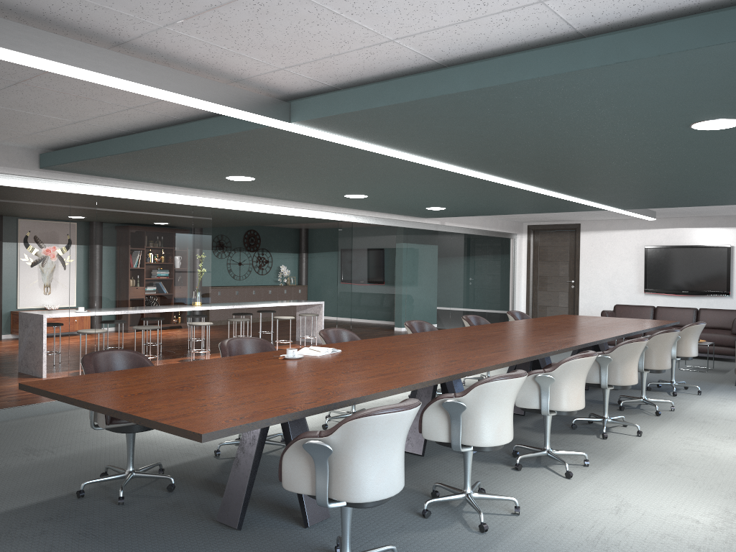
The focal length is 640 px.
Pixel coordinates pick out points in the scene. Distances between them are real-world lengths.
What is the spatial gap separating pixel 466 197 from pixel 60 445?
4425 mm

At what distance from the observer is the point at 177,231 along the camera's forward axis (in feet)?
20.8

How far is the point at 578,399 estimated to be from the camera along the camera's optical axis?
13.0 ft

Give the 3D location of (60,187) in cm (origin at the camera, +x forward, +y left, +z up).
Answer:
(541, 262, 75)

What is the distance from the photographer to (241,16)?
7.77ft

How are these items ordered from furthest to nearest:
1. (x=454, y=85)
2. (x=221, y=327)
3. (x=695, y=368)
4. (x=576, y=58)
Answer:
(x=221, y=327) → (x=695, y=368) → (x=454, y=85) → (x=576, y=58)

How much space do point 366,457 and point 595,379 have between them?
3.12 metres

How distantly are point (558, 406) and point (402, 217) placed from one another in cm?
558

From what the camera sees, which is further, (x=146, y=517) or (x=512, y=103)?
(x=146, y=517)

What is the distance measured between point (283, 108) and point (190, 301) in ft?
11.9

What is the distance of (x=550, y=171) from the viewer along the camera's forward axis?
4907mm

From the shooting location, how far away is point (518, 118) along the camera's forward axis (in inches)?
127

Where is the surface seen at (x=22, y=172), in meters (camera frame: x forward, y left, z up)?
(5.10, 2.76, 0.83)

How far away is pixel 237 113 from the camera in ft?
10.3

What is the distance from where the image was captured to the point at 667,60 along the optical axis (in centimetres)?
229

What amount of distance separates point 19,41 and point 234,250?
40.0 ft

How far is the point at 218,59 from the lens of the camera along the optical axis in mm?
2856

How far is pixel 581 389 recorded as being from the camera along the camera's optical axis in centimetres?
399

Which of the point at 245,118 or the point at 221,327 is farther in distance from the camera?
the point at 221,327

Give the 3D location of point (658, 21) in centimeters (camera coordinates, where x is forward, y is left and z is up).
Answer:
(235, -107, 94)

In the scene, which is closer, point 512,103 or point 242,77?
point 512,103

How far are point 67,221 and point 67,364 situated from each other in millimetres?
1236

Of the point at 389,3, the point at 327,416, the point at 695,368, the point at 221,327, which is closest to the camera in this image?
the point at 389,3
